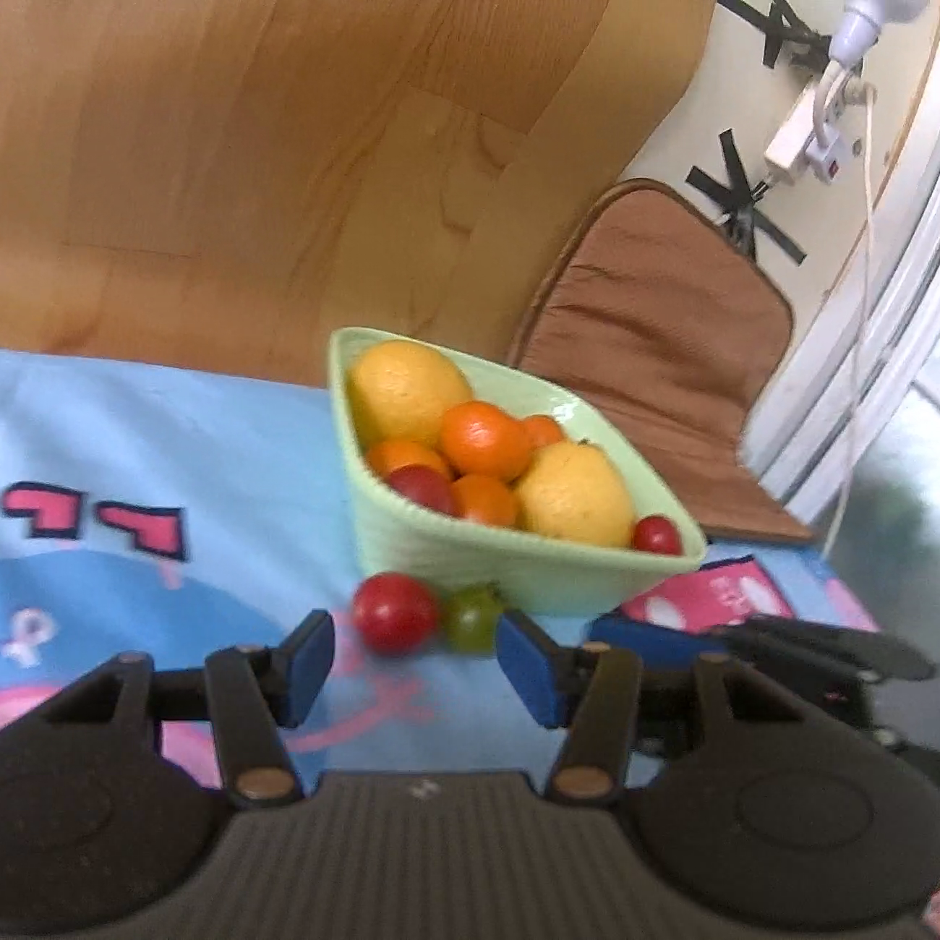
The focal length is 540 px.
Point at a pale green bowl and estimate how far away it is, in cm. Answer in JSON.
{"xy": [527, 572], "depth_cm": 19.2}
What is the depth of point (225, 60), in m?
0.20
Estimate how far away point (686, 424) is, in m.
0.52
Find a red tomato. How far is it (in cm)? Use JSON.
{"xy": [395, 613], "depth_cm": 17.2}
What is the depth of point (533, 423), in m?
0.32
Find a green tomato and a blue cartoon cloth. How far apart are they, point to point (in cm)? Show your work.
Green tomato: pixel (473, 619), depth ≈ 18.8 cm
Blue cartoon cloth: pixel (122, 449), depth ≈ 20.8 cm
Offset across the image ≈ 16.2 cm
Depth offset = 20.8 − 18.8 = 2.0 cm
Distance = √(offset across the image² + depth offset²) = √(16.2² + 2.0²) = 16.3 cm
